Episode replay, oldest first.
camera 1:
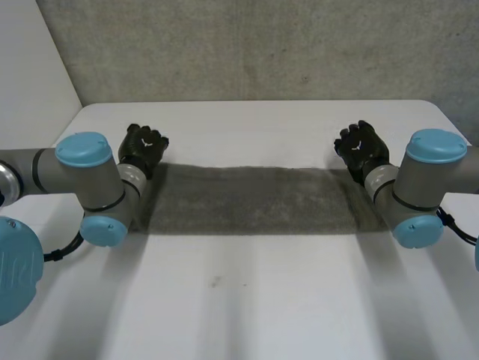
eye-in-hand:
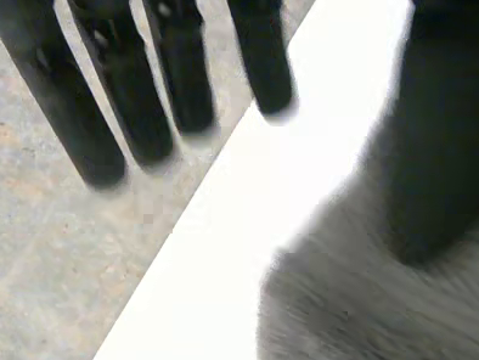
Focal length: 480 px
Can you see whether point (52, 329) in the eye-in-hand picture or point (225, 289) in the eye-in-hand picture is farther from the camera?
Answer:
Point (52, 329) in the eye-in-hand picture is the more distant one.
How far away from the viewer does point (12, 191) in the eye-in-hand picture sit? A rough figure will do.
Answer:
486 millimetres, roughly.
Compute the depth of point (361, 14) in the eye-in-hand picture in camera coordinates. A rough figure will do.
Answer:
That's 388 millimetres.
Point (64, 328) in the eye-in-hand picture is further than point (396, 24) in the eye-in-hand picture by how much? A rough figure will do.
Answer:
Around 197 millimetres, I think.
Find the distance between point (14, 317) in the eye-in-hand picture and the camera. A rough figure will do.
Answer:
495 millimetres.
